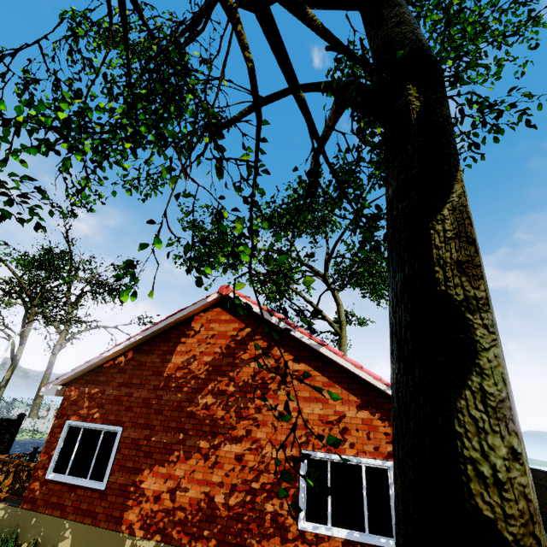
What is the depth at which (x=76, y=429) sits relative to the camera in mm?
7969

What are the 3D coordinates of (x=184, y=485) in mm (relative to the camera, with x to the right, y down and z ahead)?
(-2165, 5127, 6629)

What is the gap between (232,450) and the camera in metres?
6.72

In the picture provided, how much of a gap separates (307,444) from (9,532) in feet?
26.6

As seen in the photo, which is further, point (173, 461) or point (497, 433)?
point (173, 461)

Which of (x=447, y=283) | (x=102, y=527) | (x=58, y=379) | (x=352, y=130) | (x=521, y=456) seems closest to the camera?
(x=521, y=456)

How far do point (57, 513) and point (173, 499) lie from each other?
10.8ft

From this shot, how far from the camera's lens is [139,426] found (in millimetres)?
7547

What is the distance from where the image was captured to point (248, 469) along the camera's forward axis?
21.2ft

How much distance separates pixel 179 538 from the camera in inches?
243

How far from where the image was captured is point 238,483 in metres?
6.38

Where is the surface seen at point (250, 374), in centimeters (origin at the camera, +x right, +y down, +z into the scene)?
(-62, 276, 746)

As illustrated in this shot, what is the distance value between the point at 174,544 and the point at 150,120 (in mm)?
9706

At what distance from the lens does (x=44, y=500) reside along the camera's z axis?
7242 mm

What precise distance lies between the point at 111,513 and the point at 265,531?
12.9ft

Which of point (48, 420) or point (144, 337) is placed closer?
point (144, 337)

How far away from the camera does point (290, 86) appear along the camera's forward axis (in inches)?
101

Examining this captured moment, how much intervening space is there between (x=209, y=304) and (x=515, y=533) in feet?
26.0

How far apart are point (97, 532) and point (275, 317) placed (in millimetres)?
6771

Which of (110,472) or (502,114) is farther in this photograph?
(110,472)

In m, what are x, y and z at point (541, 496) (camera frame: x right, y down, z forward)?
(11.83, 9.83, 12.07)

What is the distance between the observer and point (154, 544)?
6.23m

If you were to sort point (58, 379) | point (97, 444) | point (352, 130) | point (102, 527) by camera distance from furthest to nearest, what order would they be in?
point (58, 379)
point (97, 444)
point (102, 527)
point (352, 130)
